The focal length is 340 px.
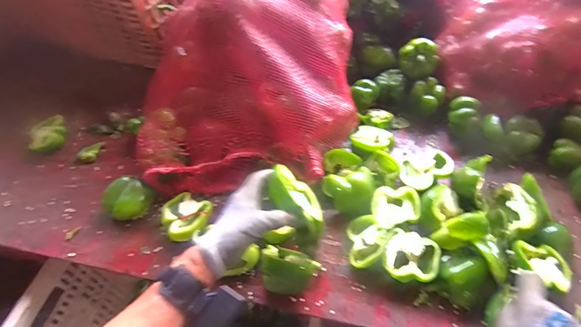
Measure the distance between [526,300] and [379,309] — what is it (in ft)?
0.749

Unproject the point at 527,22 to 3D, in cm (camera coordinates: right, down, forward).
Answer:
(48.7, -28.8, 66.6)

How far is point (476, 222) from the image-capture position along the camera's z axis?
479 millimetres

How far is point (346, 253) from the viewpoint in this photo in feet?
1.858

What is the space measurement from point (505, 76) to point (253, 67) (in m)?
0.512

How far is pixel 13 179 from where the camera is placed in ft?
2.453

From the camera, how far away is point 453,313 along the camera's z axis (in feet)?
1.593

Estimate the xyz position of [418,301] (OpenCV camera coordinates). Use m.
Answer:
(0.196, 0.210, 0.497)

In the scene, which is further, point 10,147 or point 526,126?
point 10,147

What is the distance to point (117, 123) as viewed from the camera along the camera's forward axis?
2.672 ft

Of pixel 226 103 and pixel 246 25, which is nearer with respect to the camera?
pixel 246 25

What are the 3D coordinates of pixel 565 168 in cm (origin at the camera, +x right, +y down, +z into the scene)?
(55.0, 1.0, 63.3)

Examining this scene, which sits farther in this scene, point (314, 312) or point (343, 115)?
point (343, 115)

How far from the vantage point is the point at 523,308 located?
309mm

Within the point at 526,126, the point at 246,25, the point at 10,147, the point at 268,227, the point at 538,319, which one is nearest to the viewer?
the point at 538,319

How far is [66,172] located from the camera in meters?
0.755

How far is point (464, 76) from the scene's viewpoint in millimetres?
725

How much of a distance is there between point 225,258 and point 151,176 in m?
0.289

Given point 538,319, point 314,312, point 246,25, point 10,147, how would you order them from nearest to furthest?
point 538,319 < point 314,312 < point 246,25 < point 10,147

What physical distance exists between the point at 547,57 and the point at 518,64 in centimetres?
5.0

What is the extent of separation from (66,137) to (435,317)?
2.625 ft

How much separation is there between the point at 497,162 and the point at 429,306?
1.215 feet

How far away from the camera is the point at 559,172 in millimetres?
642
